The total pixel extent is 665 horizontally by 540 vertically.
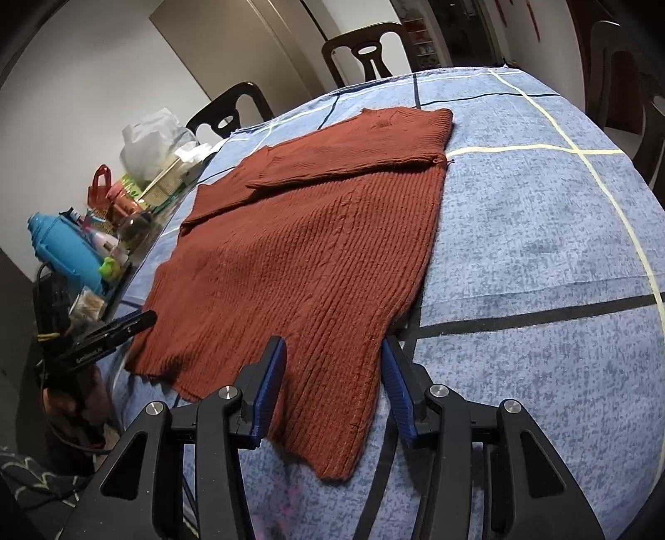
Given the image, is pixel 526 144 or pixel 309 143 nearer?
pixel 526 144

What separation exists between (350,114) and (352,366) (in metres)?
0.386

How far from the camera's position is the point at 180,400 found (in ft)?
0.531

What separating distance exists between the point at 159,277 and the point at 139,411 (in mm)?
174

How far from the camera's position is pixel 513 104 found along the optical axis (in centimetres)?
19.4

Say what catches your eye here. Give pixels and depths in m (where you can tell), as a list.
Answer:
- blue bottle (66, 249)
- sweater (307, 233): 0.180 m
- white plastic bag (154, 136): 0.710 m

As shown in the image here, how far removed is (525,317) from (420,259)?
66mm

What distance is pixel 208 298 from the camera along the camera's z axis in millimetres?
204

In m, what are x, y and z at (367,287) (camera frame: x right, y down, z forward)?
(0.021, 0.004, 0.140)

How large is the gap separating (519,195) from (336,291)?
0.464ft

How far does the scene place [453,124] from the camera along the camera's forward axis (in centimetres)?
21.3

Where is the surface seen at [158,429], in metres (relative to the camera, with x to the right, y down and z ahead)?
(-0.051, 0.045, 0.054)

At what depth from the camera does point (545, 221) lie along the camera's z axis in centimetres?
11.3

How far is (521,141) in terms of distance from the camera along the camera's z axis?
157mm

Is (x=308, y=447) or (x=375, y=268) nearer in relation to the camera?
(x=308, y=447)

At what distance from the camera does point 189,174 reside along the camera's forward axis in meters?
0.635

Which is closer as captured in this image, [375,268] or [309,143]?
[375,268]

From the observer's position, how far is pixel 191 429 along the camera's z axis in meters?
0.062
